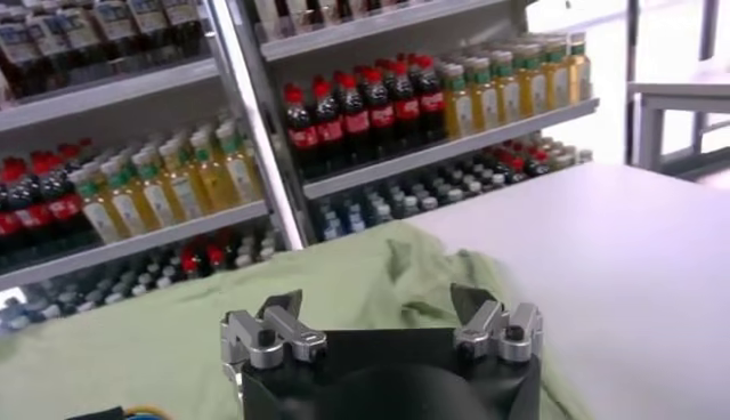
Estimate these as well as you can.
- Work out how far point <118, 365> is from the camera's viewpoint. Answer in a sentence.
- The camera is 14.3 inches from point <118, 365>.
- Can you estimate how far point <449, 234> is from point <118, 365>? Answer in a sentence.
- It comes to 14.5 inches.
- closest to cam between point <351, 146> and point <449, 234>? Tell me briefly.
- Should be point <449, 234>.
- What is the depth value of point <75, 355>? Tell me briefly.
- Close to 15.5 inches.
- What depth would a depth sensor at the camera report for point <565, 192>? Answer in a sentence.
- Its depth is about 18.5 inches.
